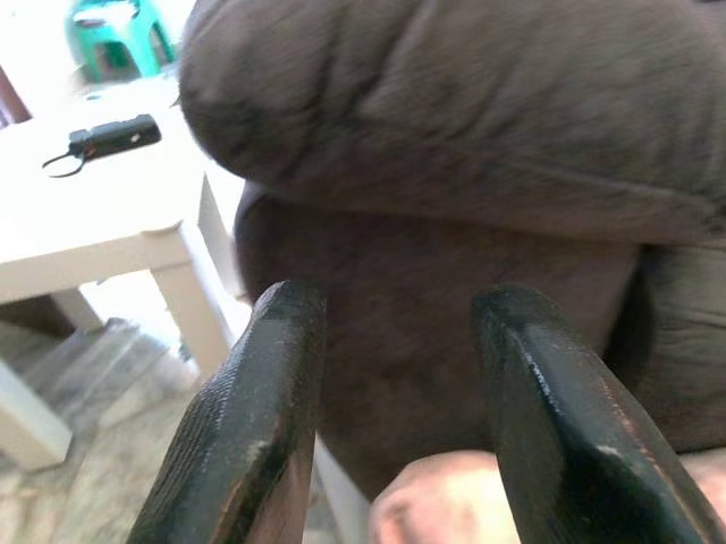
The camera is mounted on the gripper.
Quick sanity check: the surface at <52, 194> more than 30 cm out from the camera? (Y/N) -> Y.
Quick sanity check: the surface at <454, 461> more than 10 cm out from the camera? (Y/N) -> Y.
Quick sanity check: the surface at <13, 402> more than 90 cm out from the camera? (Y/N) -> N.
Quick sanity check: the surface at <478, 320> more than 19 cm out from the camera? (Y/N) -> N.
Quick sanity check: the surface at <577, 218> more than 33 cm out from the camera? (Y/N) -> N.
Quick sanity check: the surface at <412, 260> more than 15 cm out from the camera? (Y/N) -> Y.
